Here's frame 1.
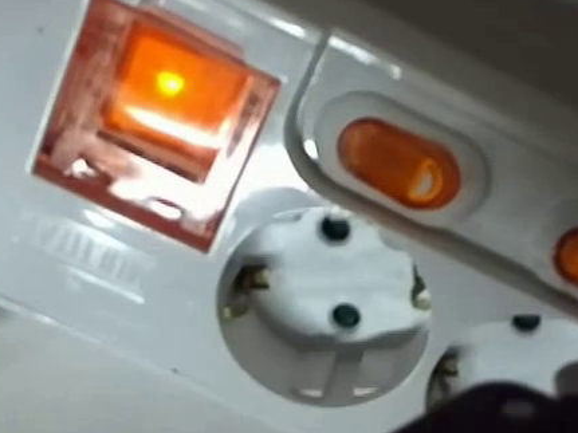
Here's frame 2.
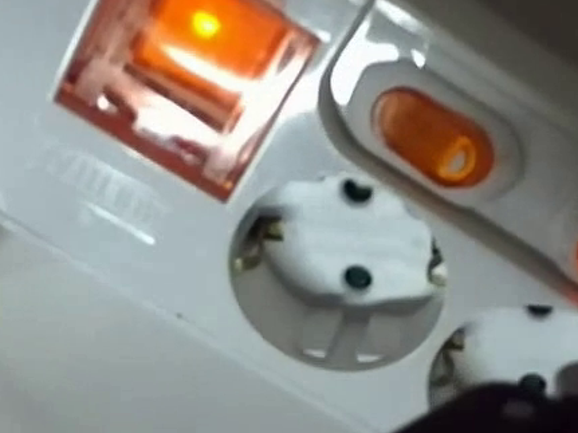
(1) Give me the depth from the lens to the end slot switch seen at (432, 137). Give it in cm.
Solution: About 15.5 cm
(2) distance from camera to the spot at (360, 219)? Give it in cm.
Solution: About 17.4 cm
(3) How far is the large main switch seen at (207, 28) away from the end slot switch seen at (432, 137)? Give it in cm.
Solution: About 3.9 cm
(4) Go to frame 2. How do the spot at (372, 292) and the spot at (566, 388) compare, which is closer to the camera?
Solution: The spot at (566, 388)
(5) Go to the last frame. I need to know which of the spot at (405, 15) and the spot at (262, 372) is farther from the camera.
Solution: The spot at (262, 372)
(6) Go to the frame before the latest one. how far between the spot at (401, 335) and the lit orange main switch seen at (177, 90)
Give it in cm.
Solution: About 6.2 cm
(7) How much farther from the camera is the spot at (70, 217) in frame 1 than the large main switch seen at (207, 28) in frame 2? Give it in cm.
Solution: 2.5 cm
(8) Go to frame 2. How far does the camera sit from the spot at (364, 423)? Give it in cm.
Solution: About 18.0 cm
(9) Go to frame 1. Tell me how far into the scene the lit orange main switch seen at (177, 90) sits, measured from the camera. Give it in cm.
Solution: About 17.2 cm
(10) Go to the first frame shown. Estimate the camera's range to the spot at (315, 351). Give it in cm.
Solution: About 19.6 cm
